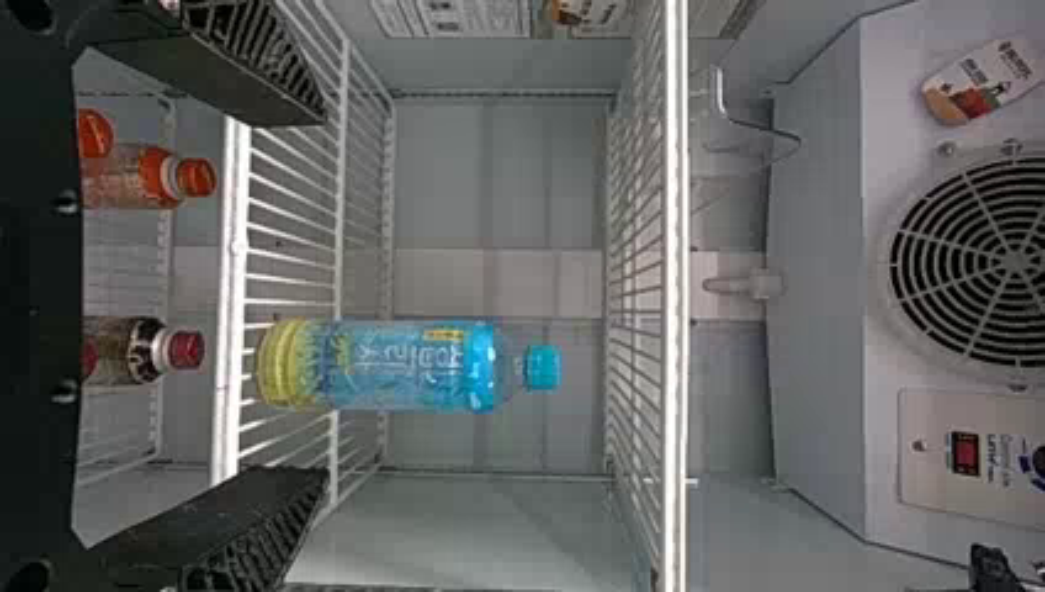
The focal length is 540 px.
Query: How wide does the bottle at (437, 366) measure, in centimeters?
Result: From the image, the width of the bottle at (437, 366) is estimated at 6.0 centimeters.
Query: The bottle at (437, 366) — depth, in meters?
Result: The distance from the camera to the bottle at (437, 366) is 0.358 meters.
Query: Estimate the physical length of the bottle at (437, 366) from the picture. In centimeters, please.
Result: Judging from the image, the bottle at (437, 366) is about 20.8 centimeters long.
